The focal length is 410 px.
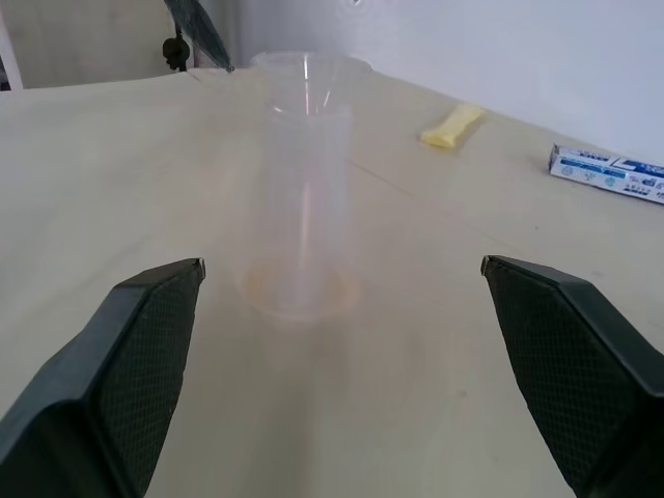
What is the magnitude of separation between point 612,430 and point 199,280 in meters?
0.087

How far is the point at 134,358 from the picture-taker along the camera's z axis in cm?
6.3

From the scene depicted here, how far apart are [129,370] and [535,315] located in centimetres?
7.2

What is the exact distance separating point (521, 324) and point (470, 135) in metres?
0.585

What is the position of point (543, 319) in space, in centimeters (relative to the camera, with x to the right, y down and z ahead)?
(4.0, 1.3, 7.5)

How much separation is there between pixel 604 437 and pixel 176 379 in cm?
7.3

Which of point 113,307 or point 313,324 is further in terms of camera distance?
point 313,324

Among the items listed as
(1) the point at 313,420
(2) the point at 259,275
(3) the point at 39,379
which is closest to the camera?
(3) the point at 39,379

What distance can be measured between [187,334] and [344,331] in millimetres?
183

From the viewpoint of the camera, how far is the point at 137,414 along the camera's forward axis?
0.064 meters

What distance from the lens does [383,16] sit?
85.2cm

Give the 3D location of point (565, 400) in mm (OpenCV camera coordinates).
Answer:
(41, 26, 69)

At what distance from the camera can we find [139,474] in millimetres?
65

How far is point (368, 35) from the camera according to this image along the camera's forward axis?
35.03 inches

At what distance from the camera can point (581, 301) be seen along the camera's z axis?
6.9 centimetres

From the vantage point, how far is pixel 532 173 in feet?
1.731

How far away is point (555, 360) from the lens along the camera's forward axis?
0.071 meters

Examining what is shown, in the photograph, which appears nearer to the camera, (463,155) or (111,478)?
(111,478)

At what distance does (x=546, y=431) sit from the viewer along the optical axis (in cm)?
7.4

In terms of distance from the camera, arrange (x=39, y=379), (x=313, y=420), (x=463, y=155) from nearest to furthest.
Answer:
1. (x=39, y=379)
2. (x=313, y=420)
3. (x=463, y=155)

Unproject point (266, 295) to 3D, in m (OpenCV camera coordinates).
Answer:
(-0.041, 0.033, 0.280)

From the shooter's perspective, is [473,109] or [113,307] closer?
[113,307]

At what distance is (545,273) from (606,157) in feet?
1.768
